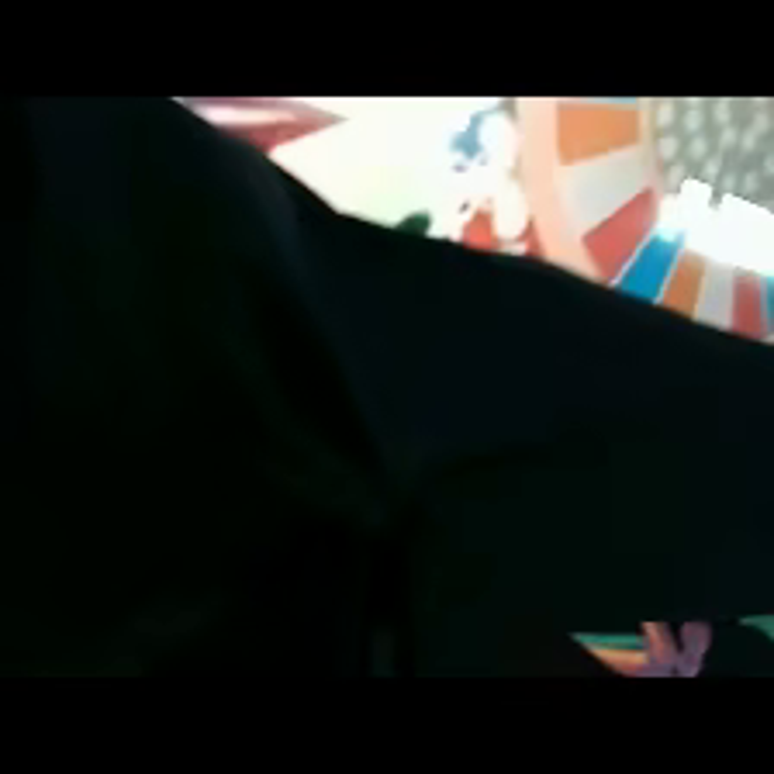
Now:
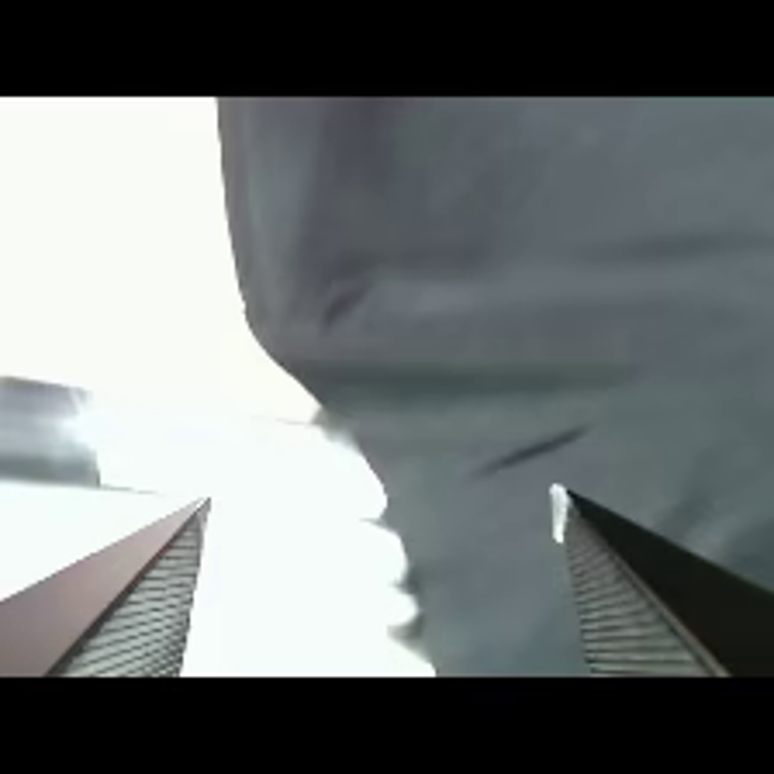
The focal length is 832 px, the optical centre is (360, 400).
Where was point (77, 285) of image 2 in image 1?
out of view
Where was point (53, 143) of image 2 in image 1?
out of view
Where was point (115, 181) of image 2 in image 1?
out of view
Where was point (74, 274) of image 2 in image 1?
out of view
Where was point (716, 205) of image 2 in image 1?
out of view
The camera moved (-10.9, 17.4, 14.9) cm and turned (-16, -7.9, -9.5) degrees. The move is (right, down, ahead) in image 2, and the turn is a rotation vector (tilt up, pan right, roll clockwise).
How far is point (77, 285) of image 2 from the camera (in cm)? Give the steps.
In image 1: out of view, so can't triangulate
Estimated depth ≈ 19.4 cm
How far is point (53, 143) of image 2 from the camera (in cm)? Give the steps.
In image 1: out of view, so can't triangulate
Estimated depth ≈ 17.6 cm
